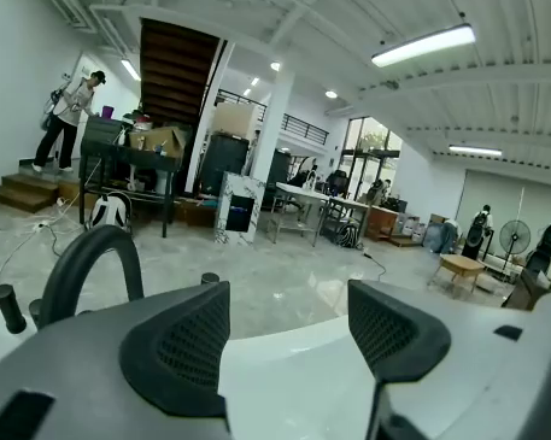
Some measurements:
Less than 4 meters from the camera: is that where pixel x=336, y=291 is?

Yes.

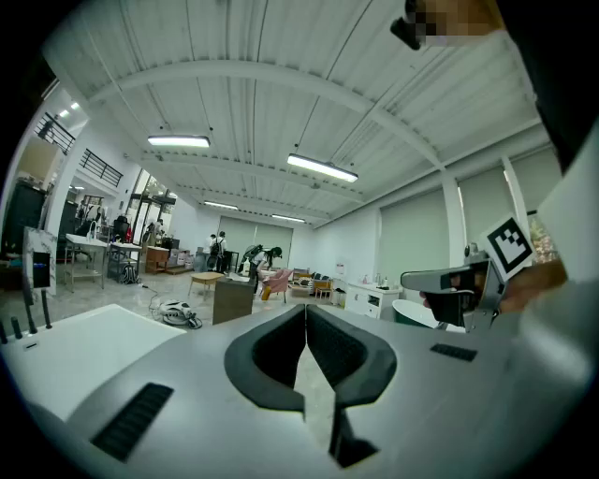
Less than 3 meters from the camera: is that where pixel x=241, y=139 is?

Yes.

